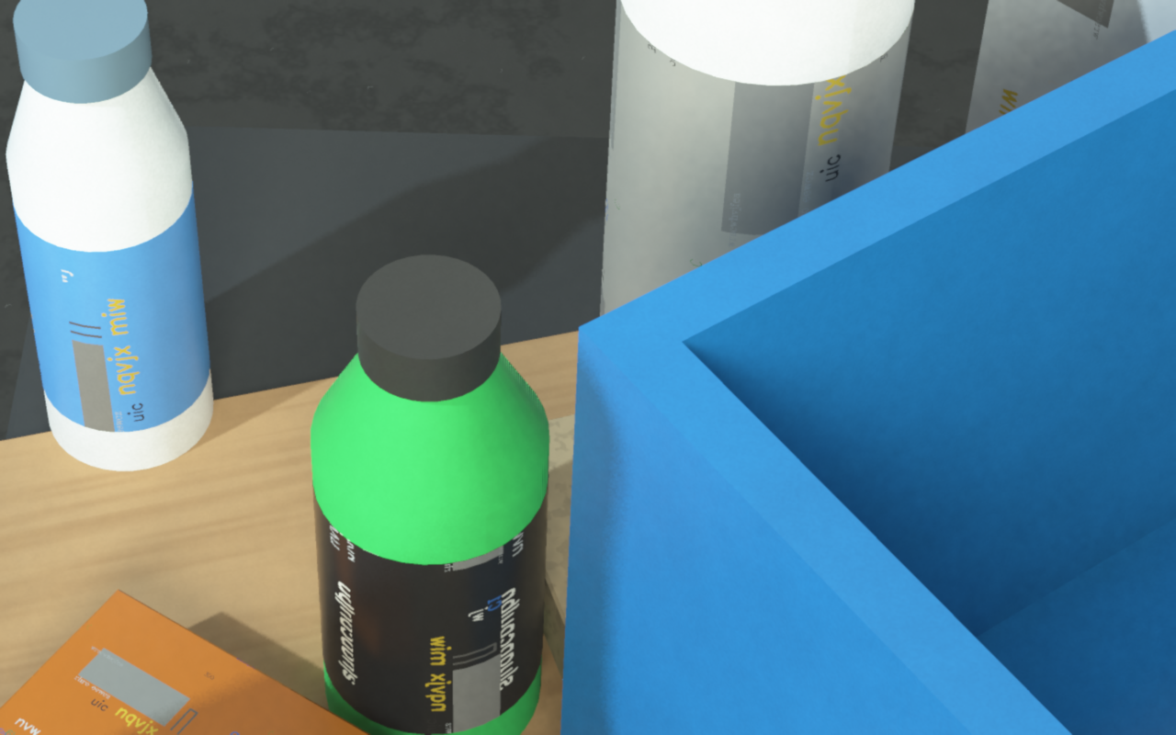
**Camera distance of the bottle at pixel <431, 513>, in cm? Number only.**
59.1

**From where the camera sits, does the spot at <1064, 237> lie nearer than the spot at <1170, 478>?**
yes

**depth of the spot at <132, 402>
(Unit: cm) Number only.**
69.9

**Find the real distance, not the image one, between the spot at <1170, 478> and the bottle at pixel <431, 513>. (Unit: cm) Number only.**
20.7

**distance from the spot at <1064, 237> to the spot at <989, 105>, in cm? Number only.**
17.1

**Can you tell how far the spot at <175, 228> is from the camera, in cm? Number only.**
66.8

